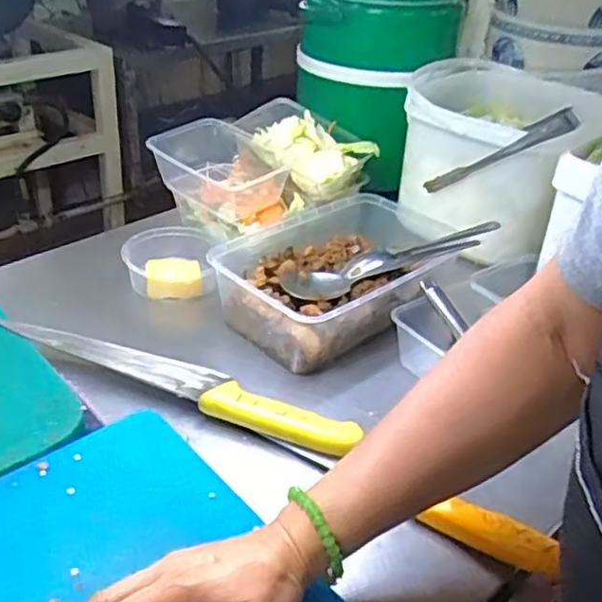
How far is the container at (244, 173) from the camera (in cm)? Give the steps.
Endpoints: (181, 214), (378, 148)
Real span ≈ 27.5 cm
Span in pixels = √((378 − 181)² + (214 − 148)²) = 208 px
Focal length ≈ 670 px
Depth = focal length × real span ÷ span in pixels = 670 × 27.5 ÷ 208 = 88.6 cm
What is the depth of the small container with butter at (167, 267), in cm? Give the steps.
Endpoints: (122, 262), (207, 262)
Real span ≈ 9.7 cm
Span in pixels = 207 − 122 = 85 px
Depth = focal length × real span ÷ span in pixels = 670 × 9.7 ÷ 85 = 76.5 cm
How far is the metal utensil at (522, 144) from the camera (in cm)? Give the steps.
Endpoints: (425, 189), (576, 115)
Real span ≈ 18.8 cm
Span in pixels = √((576 − 425)² + (189 − 115)²) = 168 px
Depth = focal length × real span ÷ span in pixels = 670 × 18.8 ÷ 168 = 75.0 cm
